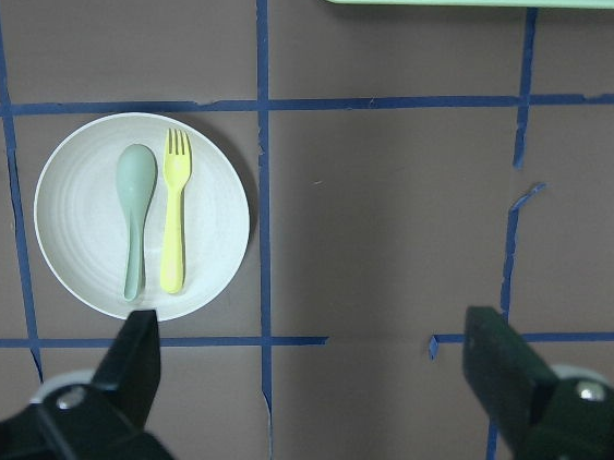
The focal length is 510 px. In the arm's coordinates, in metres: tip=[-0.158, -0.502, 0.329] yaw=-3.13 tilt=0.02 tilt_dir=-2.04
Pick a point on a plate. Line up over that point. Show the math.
Plate: at (81, 210)
Where the gripper would land: (290, 172)
Offset right in the picture ≈ -0.202 m
Offset up in the picture ≈ -0.035 m
Picture right, in the arm's axes = (cos(yaw), sin(yaw)) = (cos(-3.13), sin(-3.13)) = (-1.000, -0.012)
Picture up, in the arm's axes = (-sin(yaw), cos(yaw)) = (0.012, -1.000)
Move = offset right · picture right + offset up · picture up = -0.202 · (-1.000, -0.012) + (-0.035) · (0.012, -1.000) = (0.202, 0.037) m
New position = tip + move = (-0.158, -0.502) + (0.202, 0.037) = (0.044, -0.465) m
Length of the move = √(0.202² + 0.037²) = 0.205 m
Already lined up (within 0.02 m)? 0.205 ≥ 0.02, so no
